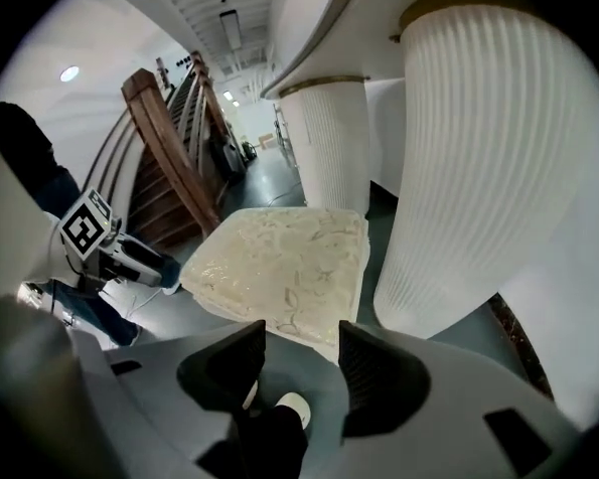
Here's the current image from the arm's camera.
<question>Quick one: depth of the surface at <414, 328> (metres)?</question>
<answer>approx. 0.30 meters</answer>
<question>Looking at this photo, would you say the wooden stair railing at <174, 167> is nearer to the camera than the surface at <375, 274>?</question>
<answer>nope</answer>
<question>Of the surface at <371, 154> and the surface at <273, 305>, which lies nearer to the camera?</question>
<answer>the surface at <273, 305></answer>
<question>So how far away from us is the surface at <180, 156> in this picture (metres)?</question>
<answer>approx. 0.71 meters</answer>
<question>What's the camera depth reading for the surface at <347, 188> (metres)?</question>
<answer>approx. 0.70 meters</answer>
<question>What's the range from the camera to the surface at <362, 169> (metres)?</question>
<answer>approx. 0.66 meters</answer>
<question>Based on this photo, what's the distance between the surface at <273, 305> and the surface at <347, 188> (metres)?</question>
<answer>approx. 0.66 meters</answer>
